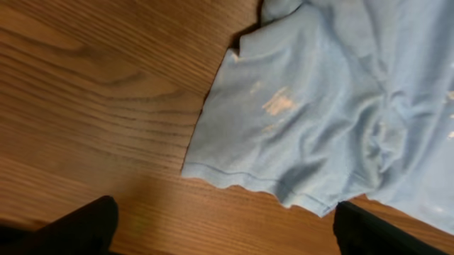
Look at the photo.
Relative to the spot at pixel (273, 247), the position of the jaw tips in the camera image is higher.
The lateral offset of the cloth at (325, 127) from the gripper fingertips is 83 millimetres to the right.
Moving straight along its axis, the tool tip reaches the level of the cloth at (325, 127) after 103 millimetres.
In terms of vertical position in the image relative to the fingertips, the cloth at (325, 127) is further up.
